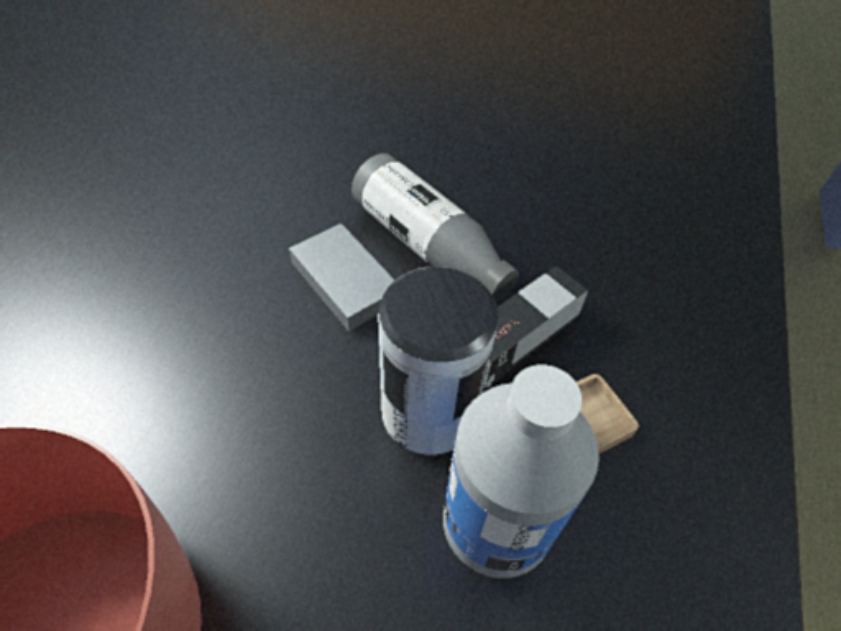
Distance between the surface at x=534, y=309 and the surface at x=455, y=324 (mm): 132
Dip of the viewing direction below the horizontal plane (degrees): 53
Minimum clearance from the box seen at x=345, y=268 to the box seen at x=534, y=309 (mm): 70
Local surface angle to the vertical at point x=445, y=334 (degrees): 90
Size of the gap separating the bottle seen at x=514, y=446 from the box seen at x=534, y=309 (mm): 60
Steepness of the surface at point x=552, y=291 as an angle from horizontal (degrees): 0
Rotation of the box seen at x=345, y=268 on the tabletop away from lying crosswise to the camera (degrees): 53
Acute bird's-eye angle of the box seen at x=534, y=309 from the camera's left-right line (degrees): 40
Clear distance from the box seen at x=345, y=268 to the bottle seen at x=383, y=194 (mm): 28
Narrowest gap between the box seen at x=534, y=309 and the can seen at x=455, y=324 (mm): 10
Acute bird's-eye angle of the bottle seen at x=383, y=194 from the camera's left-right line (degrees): 49
